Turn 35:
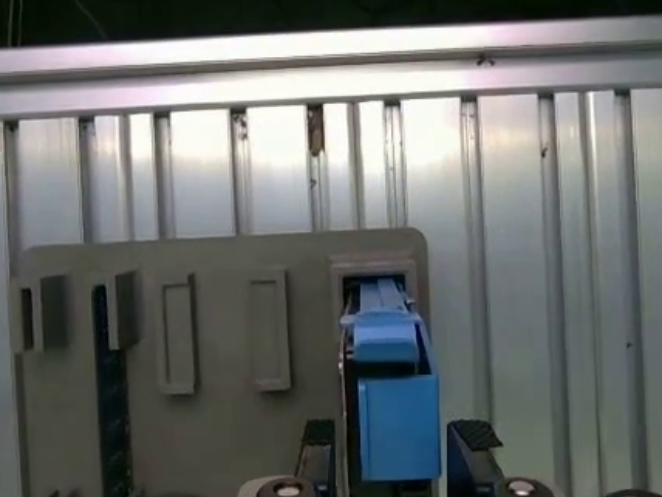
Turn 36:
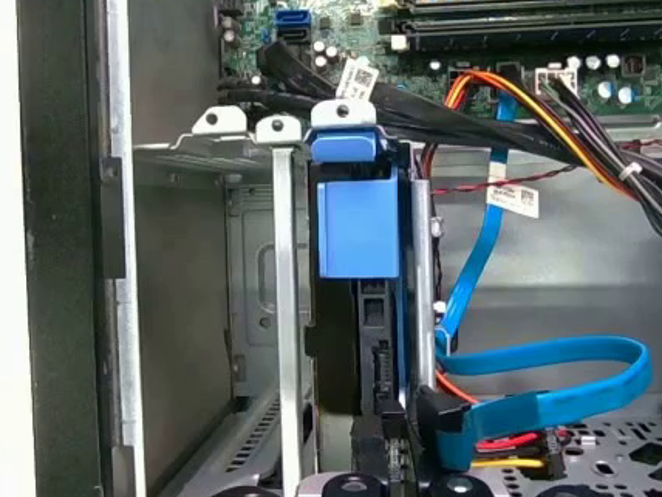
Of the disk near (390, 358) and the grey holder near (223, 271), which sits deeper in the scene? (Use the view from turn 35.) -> The grey holder
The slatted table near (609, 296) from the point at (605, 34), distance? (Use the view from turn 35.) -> 13.5 centimetres
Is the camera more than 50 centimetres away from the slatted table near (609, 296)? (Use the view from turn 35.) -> Nope
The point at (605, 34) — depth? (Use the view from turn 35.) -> 30.3 centimetres
